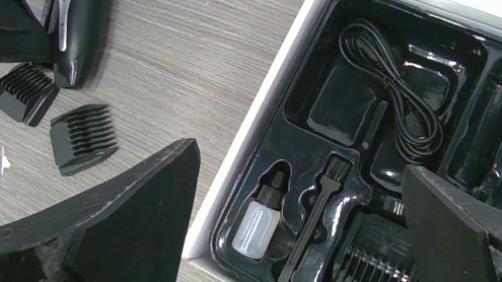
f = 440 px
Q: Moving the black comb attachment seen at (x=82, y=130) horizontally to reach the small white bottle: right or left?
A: right
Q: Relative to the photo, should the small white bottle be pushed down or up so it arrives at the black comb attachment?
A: up
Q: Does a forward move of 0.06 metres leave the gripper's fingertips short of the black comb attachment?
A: yes
